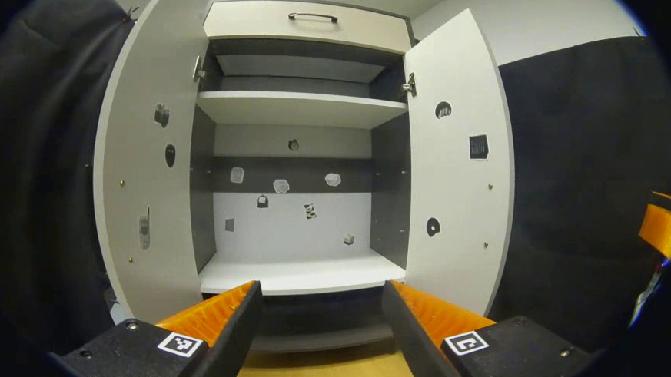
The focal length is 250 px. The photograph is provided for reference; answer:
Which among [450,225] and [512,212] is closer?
[512,212]

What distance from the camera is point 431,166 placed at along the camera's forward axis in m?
0.442

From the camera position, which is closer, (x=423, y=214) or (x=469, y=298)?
(x=469, y=298)

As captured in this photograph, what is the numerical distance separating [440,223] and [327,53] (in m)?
0.505

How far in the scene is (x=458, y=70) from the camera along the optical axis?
13.37 inches

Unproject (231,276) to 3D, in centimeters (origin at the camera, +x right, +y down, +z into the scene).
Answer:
(-23.5, 23.2, 49.7)

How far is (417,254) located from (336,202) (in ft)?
1.083

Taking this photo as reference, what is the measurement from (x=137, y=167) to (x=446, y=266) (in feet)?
1.636

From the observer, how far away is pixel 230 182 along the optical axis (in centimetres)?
66.3

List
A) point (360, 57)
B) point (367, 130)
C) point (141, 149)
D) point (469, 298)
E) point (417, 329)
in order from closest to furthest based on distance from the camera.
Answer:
1. point (417, 329)
2. point (141, 149)
3. point (469, 298)
4. point (360, 57)
5. point (367, 130)

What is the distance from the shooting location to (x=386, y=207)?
65.9 cm

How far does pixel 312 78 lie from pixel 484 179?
2.021ft

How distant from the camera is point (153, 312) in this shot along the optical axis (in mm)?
211

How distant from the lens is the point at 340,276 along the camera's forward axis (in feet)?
1.752

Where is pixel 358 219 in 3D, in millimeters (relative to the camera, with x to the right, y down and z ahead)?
(72, 109, 757)

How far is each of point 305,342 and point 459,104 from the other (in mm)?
681

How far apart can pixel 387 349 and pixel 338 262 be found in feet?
1.222

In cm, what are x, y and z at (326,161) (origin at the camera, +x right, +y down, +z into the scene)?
(-2.7, -9.1, 72.6)

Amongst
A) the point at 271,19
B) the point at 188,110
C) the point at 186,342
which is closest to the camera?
the point at 186,342

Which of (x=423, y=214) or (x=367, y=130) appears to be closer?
(x=423, y=214)

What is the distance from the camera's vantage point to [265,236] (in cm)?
69.4

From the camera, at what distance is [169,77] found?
10.58 inches

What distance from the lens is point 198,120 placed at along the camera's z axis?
0.476 metres
